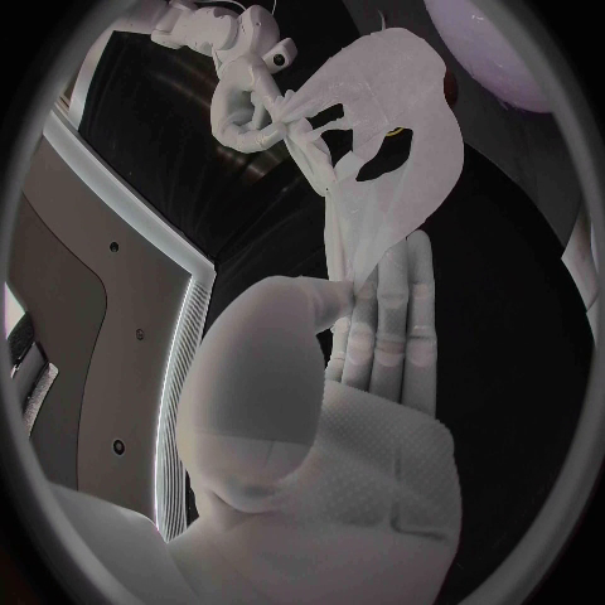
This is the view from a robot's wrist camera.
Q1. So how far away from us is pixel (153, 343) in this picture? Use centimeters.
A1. It's 91.7 cm away.

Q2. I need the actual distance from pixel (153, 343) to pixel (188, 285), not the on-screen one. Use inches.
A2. ~19.8 in

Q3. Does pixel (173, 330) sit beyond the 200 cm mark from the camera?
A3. No.

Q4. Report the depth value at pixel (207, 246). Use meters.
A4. 1.447 m.

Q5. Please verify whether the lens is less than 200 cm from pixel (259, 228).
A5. Yes.

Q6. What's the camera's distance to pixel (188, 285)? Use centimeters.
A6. The camera is 127.0 cm from pixel (188, 285).

